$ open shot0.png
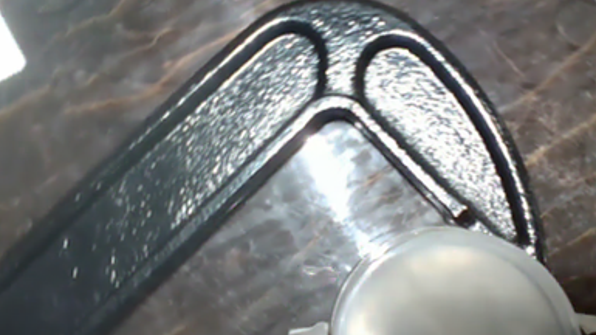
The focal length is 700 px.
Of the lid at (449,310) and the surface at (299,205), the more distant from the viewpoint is the surface at (299,205).
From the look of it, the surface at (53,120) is 278 mm from the camera.
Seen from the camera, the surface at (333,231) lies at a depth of 266 mm.
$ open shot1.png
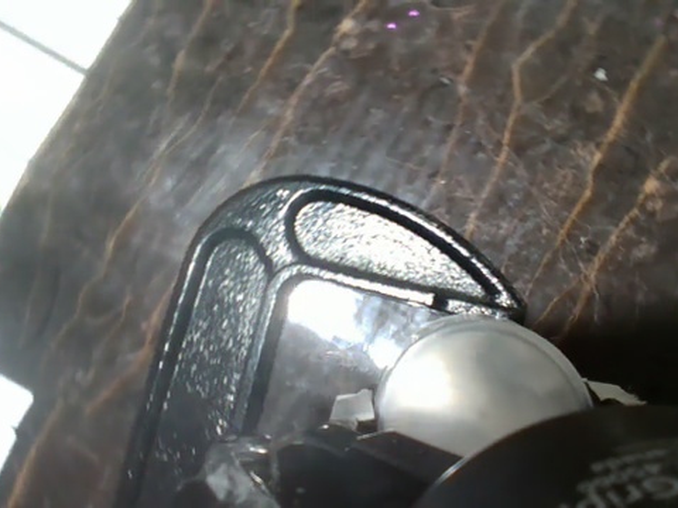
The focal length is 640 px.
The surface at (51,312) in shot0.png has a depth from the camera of 264 mm.
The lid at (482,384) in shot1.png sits 190 mm from the camera.
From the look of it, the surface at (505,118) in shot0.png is 262 mm from the camera.
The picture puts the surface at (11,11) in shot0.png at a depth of 282 mm.
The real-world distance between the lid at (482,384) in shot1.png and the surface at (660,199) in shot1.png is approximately 131 mm.
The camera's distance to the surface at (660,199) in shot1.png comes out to 263 mm.
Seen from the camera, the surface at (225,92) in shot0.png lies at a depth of 263 mm.
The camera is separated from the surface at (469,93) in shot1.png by 273 mm.
